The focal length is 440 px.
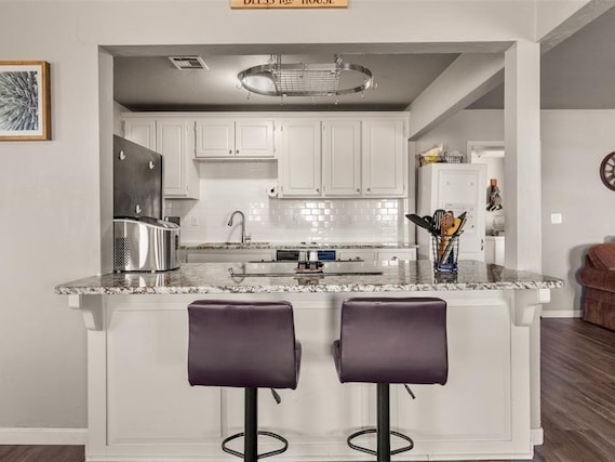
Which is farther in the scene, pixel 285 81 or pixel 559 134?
pixel 559 134

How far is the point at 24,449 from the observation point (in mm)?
2335

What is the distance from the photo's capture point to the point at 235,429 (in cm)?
225

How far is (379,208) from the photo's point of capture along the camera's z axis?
5.29 m

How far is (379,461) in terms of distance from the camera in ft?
6.16

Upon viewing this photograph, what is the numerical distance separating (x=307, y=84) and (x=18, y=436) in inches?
113

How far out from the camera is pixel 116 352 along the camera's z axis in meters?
2.23

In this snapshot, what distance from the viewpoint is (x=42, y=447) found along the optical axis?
2356mm

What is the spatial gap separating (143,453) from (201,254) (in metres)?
2.59

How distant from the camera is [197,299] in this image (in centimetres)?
226

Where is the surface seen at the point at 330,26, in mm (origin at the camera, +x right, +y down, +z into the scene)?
(120, -1085, 2348)

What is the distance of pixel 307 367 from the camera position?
88.1 inches

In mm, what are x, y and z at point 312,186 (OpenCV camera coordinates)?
(59, -497, 4950)

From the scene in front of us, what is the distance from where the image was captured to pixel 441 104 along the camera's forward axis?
3.96 metres

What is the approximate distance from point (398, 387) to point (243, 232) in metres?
3.30

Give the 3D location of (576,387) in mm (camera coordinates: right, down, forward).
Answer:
(1981, 1154, 3279)

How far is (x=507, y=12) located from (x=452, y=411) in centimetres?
211

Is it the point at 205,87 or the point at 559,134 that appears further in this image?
the point at 559,134

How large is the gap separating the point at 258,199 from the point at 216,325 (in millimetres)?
3659

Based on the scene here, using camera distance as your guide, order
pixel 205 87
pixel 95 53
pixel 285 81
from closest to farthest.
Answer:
pixel 95 53, pixel 285 81, pixel 205 87

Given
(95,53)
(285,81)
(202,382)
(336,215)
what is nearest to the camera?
(202,382)

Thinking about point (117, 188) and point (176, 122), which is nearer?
point (117, 188)

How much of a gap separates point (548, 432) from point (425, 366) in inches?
56.6
